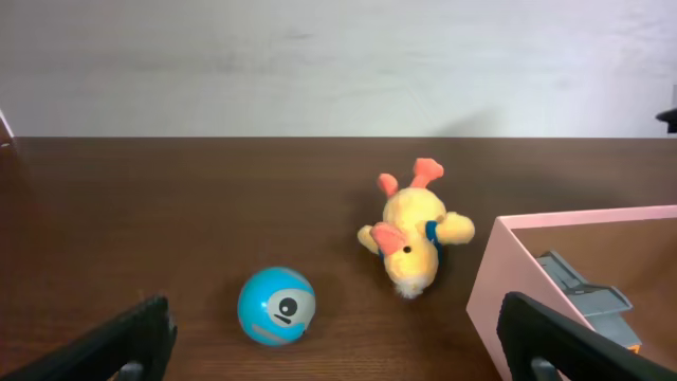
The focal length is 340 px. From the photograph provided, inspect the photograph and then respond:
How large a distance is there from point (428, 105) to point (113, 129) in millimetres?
552

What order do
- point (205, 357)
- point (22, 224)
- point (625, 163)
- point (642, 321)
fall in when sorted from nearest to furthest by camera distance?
point (205, 357) → point (642, 321) → point (22, 224) → point (625, 163)

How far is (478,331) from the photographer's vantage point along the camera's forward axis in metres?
0.284

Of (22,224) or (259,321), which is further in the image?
(22,224)

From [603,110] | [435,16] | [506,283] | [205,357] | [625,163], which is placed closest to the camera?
[506,283]

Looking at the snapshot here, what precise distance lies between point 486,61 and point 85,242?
2.027ft

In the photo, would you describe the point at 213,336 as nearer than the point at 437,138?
Yes

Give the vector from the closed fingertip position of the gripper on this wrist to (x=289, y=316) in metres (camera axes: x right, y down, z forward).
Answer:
(-0.035, 0.054, 0.145)

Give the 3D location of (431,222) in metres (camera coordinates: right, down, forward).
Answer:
(0.086, 0.030, 0.325)

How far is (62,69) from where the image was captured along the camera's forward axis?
0.541m

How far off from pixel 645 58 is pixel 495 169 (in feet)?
1.127

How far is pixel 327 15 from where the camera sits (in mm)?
520

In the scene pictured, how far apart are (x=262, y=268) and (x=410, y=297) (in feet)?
0.478

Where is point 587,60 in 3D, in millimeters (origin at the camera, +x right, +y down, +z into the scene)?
(420, -222, 577)

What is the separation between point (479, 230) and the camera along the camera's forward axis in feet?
1.319

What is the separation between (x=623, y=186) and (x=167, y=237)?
0.619 m

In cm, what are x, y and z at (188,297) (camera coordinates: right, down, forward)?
(-13.6, 9.6, 30.7)

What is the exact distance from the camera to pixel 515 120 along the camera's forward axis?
624 millimetres

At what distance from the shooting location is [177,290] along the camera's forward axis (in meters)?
0.314

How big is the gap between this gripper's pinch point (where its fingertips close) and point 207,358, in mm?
213

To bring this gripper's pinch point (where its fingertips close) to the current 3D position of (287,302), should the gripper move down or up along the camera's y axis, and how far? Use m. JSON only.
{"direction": "down", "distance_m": 0.044}

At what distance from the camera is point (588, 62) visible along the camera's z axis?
1.899 feet

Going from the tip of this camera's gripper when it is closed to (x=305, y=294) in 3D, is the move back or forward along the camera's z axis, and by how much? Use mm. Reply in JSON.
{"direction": "forward", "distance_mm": 159}

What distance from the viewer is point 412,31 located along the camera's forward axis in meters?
0.538

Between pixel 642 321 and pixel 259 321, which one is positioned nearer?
pixel 259 321

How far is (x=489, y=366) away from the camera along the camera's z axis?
0.259m

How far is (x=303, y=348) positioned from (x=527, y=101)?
1.872 feet
